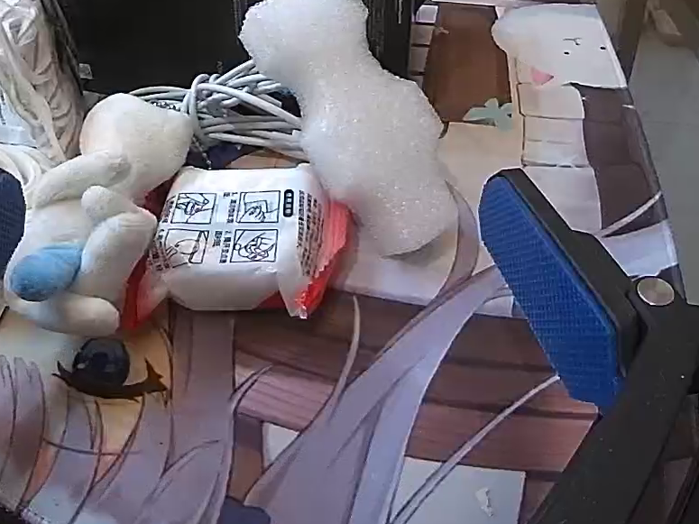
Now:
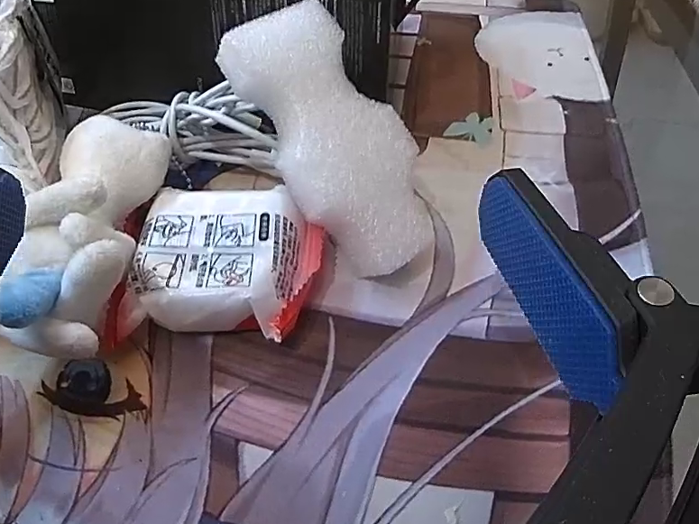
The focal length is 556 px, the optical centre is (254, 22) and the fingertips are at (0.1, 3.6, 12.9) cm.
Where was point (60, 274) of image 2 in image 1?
[81, 248]
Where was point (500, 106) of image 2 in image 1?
[518, 92]
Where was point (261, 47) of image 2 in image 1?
[285, 21]
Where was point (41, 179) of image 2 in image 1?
[61, 155]
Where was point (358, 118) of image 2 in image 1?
[383, 94]
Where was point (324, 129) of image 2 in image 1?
[349, 103]
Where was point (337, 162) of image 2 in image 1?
[363, 137]
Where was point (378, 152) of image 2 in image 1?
[403, 128]
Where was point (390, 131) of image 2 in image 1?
[415, 107]
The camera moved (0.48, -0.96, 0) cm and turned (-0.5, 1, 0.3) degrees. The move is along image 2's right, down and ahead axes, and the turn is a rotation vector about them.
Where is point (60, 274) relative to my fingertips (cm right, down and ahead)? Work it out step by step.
In image 1: (81, 248)
Lens distortion: too large to triangulate
Depth ≈ 13.6 cm
Right of the camera ≈ -5.4 cm
Down from the camera ≈ 7.0 cm
From the fingertips = (right, down, depth) - fingertips = (-5.4, 7.0, 13.6) - (0.1, 3.6, 12.9) = (-5.5, 3.4, 0.7) cm
Between the fingers? no
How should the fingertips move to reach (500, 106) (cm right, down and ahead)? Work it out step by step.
In image 1: (518, 92)
Lens distortion: large, but it mostly cancels out here
With the camera's turn undone = (518, 92) rotated by (0.5, -1, -0.3) degrees = (506, 85)
Parallax in y = 85 - 106 = -21 px
Pixels from centre = 85 - 22 = 63 px
Depth = (focal length × move down - pixels from centre × move ahead) / parallax = (556 × (-0.96) - 63 × 0) / (-21) = (-533.76 - 0) / (-21) = -533.76 / (-21) = 25.4 cm
Right of the camera ≈ 12.2 cm
Down from the camera ≈ 4.2 cm
From the fingertips = (right, down, depth) - fingertips = (12.2, 4.2, 25.4) - (0.1, 3.6, 12.9) = (12.1, 0.6, 12.5) cm
Between the fingers? no
